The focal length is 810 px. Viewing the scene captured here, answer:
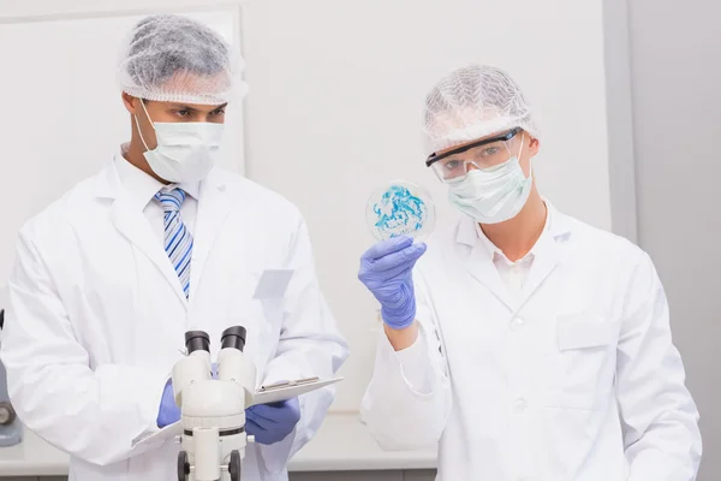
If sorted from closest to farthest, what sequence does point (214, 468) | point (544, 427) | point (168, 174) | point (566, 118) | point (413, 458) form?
1. point (214, 468)
2. point (544, 427)
3. point (168, 174)
4. point (413, 458)
5. point (566, 118)

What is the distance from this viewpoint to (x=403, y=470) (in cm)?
219

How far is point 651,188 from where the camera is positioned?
2.67 metres

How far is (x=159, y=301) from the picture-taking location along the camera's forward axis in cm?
169

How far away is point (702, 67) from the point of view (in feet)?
8.67

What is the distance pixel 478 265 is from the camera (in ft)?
5.37

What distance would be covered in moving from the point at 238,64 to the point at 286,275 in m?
0.53

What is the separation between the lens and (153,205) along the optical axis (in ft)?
5.98

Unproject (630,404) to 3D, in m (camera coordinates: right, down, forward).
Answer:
(0.52, 0.31, 1.55)

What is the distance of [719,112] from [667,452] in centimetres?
152

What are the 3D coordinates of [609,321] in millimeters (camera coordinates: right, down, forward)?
(477, 155, 1547)

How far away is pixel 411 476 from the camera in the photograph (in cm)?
219

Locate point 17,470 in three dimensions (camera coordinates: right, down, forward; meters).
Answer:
(-0.93, 0.62, 2.19)

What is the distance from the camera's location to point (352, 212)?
2674 mm

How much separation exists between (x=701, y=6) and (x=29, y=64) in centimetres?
222

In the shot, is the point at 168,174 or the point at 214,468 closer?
the point at 214,468

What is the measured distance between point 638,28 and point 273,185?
131 cm

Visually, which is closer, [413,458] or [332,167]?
[413,458]

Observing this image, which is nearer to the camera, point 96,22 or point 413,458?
point 413,458

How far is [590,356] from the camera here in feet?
5.02

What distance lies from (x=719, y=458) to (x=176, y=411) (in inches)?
76.2

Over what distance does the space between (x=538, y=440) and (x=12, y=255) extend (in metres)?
1.95

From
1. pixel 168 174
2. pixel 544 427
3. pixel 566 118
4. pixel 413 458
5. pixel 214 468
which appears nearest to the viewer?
pixel 214 468
